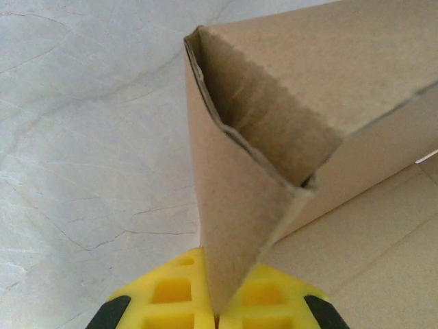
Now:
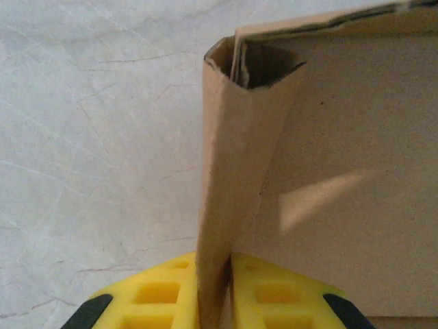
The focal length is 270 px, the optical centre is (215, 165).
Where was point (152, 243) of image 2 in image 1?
[169, 192]
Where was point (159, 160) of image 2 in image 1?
[163, 146]
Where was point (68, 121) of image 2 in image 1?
[112, 137]
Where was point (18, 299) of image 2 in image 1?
[107, 233]
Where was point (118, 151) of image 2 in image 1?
[140, 147]
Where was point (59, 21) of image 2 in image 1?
[96, 87]
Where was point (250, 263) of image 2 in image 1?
on the gripper
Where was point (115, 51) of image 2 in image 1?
[127, 95]
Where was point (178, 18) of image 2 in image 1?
[156, 69]
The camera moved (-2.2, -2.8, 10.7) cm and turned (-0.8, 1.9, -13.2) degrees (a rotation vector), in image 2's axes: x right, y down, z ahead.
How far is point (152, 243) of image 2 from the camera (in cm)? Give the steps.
In image 1: (169, 192)
Lens distortion: small
With the camera's turn undone = (169, 192) rotated by (0.8, -1.9, 13.2) degrees = (155, 176)
Shift in y = 176 - 243 = -67 px
Pixels from centre = 176 - 165 = 11 px
Depth = (focal length · move down - pixels from centre · move ahead) / shift = (270 · (-2.8) - 11 · 10.7) / (-67) = (-756 - 117.7) / (-67) = -873.7 / (-67) = 13.0 cm
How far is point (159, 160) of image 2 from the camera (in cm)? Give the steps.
In image 1: (163, 146)
Lens distortion: small
With the camera's turn undone = (163, 146) rotated by (0.8, -1.9, 13.2) degrees = (160, 130)
Shift in y = 130 - 160 = -30 px
Pixels from centre = 130 - 165 = -35 px
Depth = (focal length · move down - pixels from centre · move ahead) / shift = (270 · (-2.8) - (-35) · 10.7) / (-30) = (-756 - (-374.5)) / (-30) = -381.5 / (-30) = 12.7 cm
